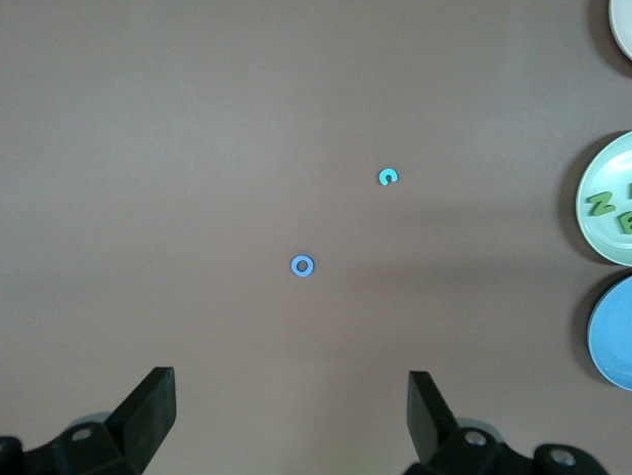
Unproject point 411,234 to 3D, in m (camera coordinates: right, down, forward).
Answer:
(0.144, -0.004, 0.596)

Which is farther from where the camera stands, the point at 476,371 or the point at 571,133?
the point at 476,371

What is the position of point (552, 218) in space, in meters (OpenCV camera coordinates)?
(0.354, -0.028, 0.587)

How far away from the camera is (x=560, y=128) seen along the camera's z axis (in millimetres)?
566

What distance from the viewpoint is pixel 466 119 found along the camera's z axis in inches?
22.31

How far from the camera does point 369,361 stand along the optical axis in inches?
24.79

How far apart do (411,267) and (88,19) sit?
0.59 m

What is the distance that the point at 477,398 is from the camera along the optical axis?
0.64m

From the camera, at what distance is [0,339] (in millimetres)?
638

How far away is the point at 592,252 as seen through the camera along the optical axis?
0.59 meters

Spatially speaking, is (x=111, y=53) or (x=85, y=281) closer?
(x=111, y=53)

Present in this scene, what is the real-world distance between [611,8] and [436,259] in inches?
16.00

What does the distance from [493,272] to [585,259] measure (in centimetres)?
14.0

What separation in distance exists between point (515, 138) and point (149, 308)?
610mm

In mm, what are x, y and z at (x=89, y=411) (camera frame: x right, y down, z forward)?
(-378, 290, 655)

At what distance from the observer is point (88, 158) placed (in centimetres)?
58.8

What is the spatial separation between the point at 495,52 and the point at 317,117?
0.26m

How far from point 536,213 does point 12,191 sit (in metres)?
0.79

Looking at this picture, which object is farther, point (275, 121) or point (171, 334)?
point (171, 334)

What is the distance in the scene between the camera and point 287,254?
0.60 metres

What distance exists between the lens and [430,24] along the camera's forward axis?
548 mm
